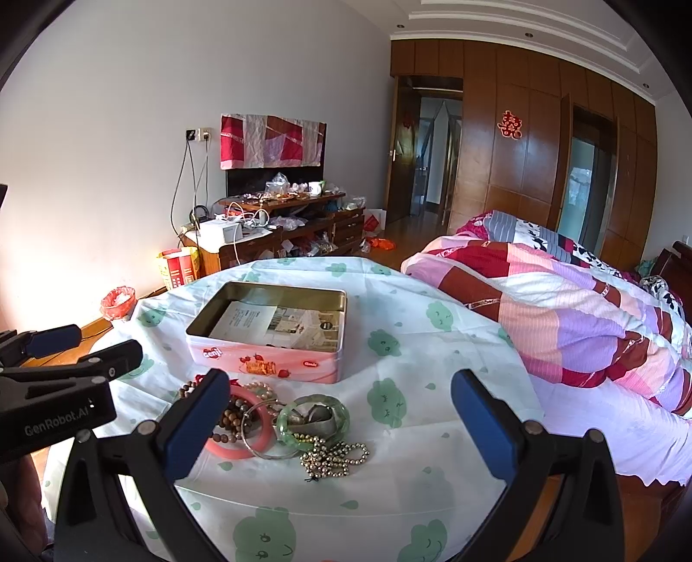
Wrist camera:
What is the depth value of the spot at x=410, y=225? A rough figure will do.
Somewhere near 352 cm.
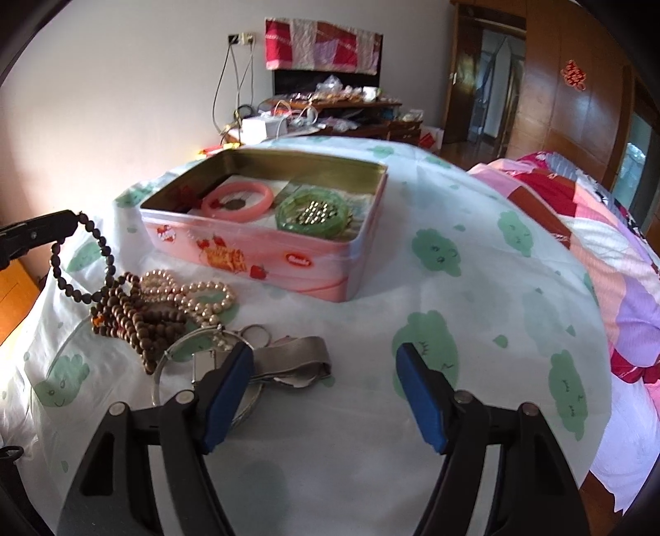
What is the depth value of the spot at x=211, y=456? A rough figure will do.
Somewhere near 9 cm.
